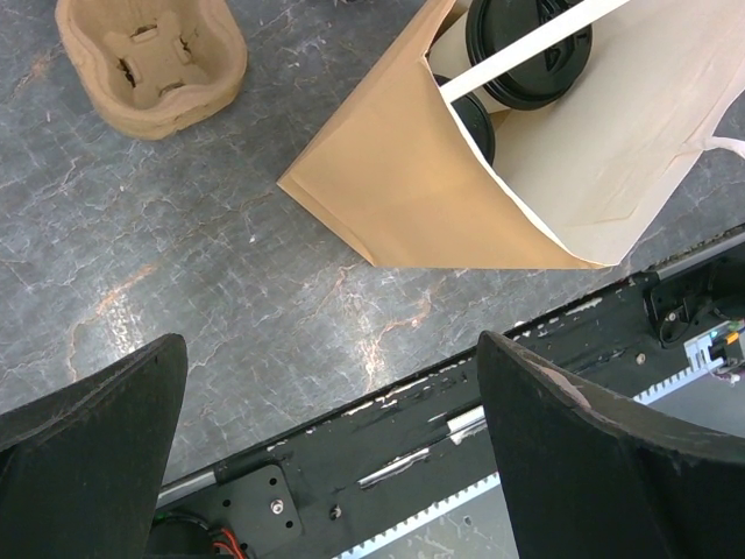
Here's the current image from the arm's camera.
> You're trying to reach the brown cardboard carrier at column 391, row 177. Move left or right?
Right
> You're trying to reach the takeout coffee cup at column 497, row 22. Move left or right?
Right
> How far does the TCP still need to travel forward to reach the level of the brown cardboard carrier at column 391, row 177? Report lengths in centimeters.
11.5 cm
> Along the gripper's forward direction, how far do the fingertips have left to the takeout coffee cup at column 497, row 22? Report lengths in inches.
9.7 in
